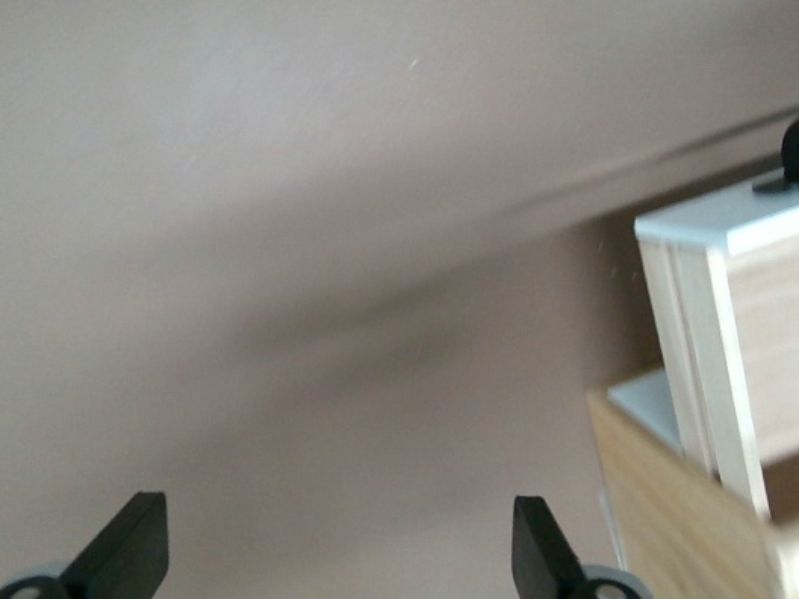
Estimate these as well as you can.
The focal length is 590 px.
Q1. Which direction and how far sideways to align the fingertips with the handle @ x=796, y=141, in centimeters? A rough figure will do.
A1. Right by 27 centimeters.

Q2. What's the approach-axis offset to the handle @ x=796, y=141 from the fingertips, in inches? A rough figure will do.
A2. 9 inches.

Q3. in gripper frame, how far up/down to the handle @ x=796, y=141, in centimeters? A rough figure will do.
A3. Up by 13 centimeters.

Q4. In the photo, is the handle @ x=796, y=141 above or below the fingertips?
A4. Above.

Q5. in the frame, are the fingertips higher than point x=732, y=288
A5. No.

